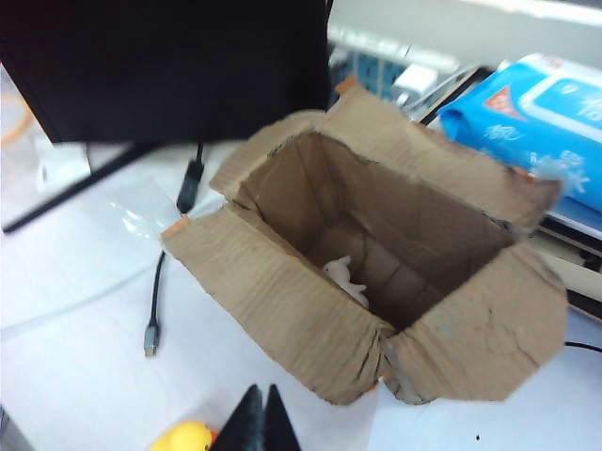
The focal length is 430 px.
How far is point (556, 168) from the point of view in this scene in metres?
0.324

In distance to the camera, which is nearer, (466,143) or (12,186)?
(466,143)

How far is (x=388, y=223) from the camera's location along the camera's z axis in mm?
376

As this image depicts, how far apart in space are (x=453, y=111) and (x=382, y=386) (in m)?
0.246

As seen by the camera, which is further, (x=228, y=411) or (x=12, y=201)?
(x=12, y=201)

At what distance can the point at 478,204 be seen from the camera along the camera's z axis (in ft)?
0.916

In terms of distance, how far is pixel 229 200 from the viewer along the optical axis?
358 millimetres

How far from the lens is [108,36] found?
44.0 centimetres

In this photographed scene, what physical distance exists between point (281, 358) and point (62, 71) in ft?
1.357

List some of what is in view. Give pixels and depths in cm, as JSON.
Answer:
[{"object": "box", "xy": [376, 272], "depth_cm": 42.1}]

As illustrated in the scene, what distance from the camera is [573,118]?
13.16 inches

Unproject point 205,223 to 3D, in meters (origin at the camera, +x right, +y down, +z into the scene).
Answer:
(-0.081, -0.001, 0.344)

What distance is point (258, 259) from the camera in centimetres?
30.7

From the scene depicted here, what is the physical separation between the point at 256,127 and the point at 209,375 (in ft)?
0.958

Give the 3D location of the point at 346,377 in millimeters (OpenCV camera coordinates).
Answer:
(23, 88, 246)

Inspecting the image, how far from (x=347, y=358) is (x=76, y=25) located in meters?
0.419

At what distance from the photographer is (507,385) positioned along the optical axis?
8.80 inches

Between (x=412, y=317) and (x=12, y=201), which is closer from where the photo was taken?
(x=412, y=317)
